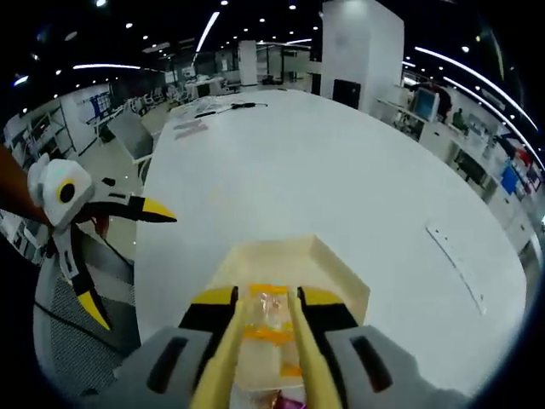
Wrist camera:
depth reading for the spot at (232, 155)	488 millimetres
depth reading for the spot at (225, 295)	90 millimetres
depth reading for the spot at (183, 239)	291 millimetres
depth reading for the tray at pixel (341, 273)	219 millimetres
depth reading for the spot at (410, 124)	2181 millimetres
depth reading for the spot at (296, 105)	930 millimetres
